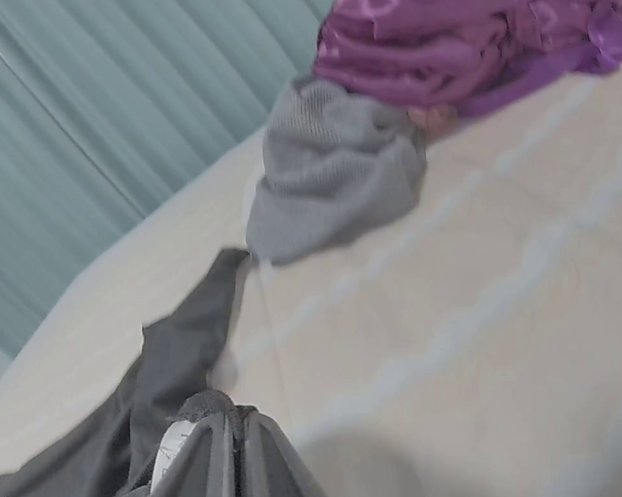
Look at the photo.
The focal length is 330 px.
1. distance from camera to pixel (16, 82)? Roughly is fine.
105cm
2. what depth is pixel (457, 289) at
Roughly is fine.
16cm
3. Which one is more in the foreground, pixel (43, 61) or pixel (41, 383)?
pixel (41, 383)
